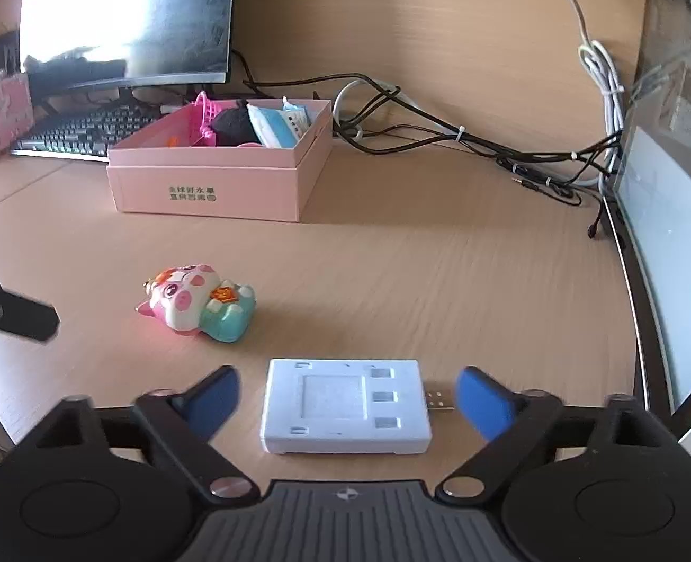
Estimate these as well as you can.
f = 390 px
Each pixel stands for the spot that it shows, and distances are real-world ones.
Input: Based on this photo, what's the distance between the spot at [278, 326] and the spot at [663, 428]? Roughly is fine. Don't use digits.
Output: two hundred fourteen millimetres
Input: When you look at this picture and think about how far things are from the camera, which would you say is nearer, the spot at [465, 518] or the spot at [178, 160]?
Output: the spot at [465, 518]
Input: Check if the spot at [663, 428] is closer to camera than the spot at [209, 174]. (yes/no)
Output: yes
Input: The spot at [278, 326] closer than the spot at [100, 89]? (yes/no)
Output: yes
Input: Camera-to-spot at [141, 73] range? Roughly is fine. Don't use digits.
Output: five hundred thirty millimetres
